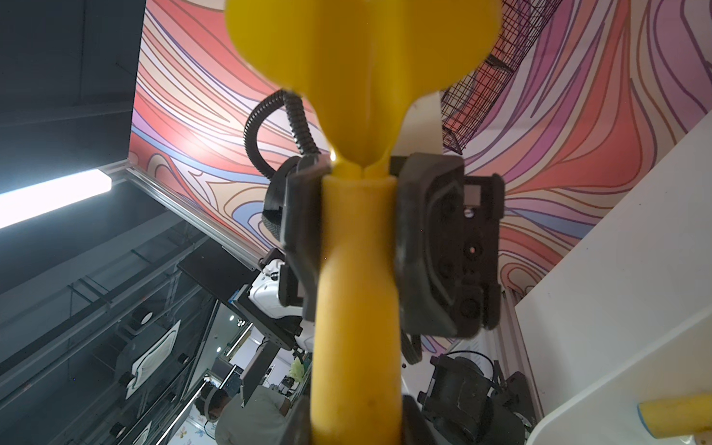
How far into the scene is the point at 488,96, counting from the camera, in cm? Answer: The point at 488,96 sits about 57.3 cm away.
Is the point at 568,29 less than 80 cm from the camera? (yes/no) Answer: yes
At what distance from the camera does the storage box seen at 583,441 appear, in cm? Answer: I'd estimate 31.0 cm.
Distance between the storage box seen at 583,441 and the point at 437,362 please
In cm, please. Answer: Looks like 16.2 cm.
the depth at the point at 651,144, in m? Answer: 0.535 m or so.
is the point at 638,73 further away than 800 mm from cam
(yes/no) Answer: no
